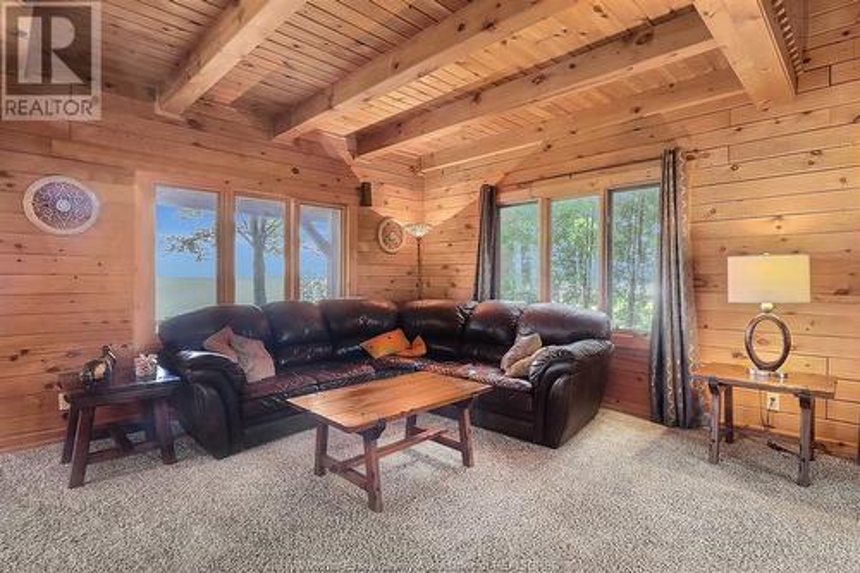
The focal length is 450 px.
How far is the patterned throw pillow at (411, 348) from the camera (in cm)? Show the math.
Opposite edges: (398, 354), (426, 354)
Physical size: about 28.1 cm
Size in pixels = 426 - 398 = 28 px
Distance = focal length * physical size / size in pixels = 450 * 28.1 / 28 = 451.6 cm
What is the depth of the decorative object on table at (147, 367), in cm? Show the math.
Opposite edges: (145, 354), (145, 380)
Physical size: about 17.7 cm
Size in pixels = 380 - 354 = 26 px
Distance = focal length * physical size / size in pixels = 450 * 17.7 / 26 = 306.3 cm
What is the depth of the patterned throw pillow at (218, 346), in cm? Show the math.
Opposite edges: (228, 326), (228, 358)
Physical size: about 24.4 cm
Size in pixels = 358 - 326 = 32 px
Distance = focal length * physical size / size in pixels = 450 * 24.4 / 32 = 343.1 cm
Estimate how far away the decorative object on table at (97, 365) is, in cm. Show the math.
Opposite edges: (83, 384), (115, 353)
Physical size: about 27.4 cm
Size in pixels = sqrt((115 - 83)^2 + (384 - 353)^2) = 45 px
Distance = focal length * physical size / size in pixels = 450 * 27.4 / 45 = 274.0 cm
